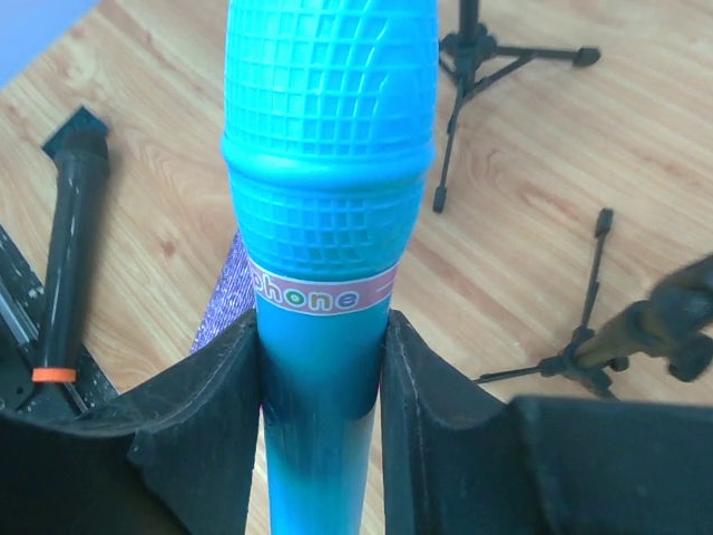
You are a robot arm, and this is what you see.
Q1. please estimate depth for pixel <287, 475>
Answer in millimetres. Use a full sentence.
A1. The range from the camera to pixel <287, 475> is 136 millimetres.

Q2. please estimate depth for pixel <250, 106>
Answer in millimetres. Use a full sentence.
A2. The range from the camera to pixel <250, 106> is 85 millimetres.

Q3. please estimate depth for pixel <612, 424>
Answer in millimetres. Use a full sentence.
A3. The range from the camera to pixel <612, 424> is 34 millimetres.

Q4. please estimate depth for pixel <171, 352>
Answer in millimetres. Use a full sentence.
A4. The range from the camera to pixel <171, 352> is 407 millimetres.

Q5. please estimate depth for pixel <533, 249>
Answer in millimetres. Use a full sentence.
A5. The range from the camera to pixel <533, 249> is 380 millimetres.

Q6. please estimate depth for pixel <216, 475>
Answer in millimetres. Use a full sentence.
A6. The range from the camera to pixel <216, 475> is 86 millimetres.

